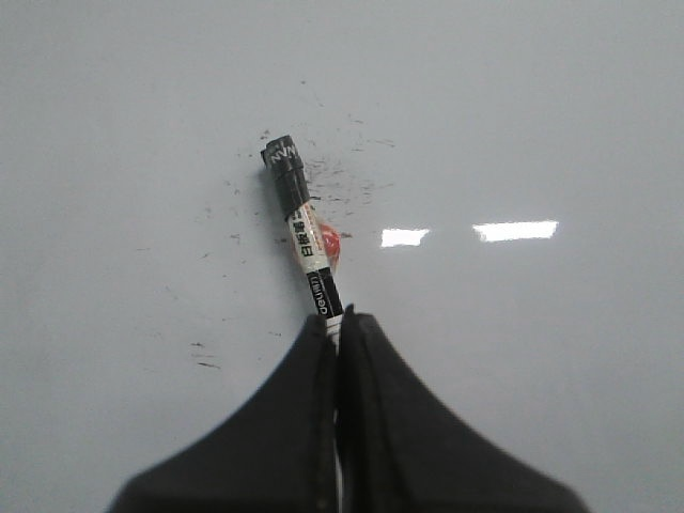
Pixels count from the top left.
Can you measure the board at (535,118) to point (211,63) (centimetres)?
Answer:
21.0 centimetres.
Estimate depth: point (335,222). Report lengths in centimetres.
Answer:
32.8 centimetres.
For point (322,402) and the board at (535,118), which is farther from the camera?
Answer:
The board at (535,118).
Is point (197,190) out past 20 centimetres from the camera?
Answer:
Yes.
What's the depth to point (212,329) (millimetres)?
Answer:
323 millimetres.
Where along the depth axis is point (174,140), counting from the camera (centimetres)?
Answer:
33.5 centimetres.
